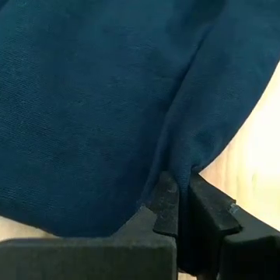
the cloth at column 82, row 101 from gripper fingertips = 5 cm.
